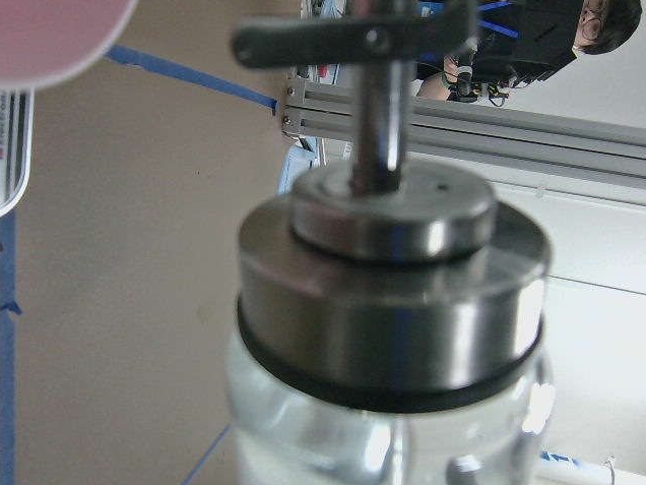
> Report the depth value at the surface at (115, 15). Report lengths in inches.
3.5 in or so.
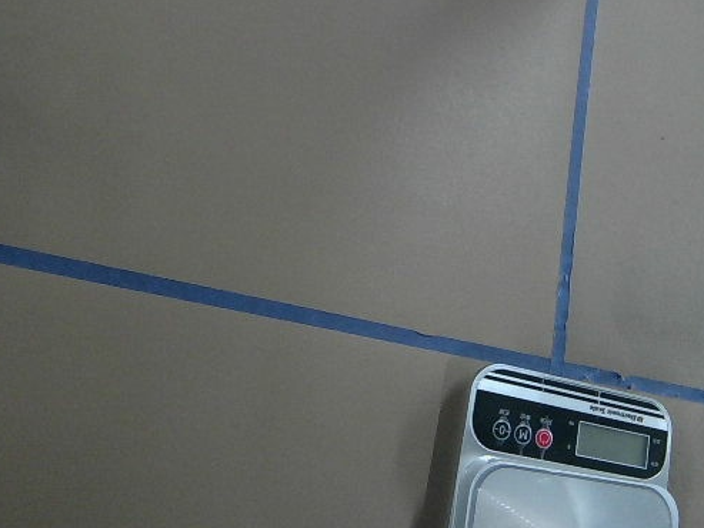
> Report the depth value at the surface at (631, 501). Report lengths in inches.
15.9 in or so.
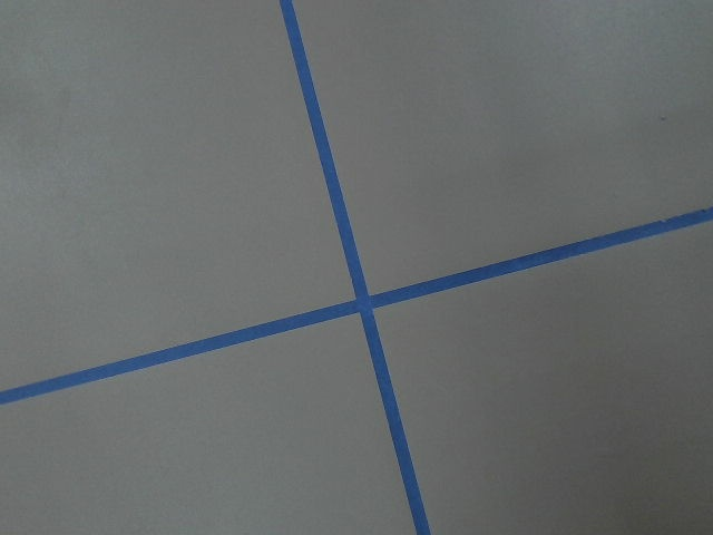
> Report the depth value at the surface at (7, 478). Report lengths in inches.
15.5 in or so.
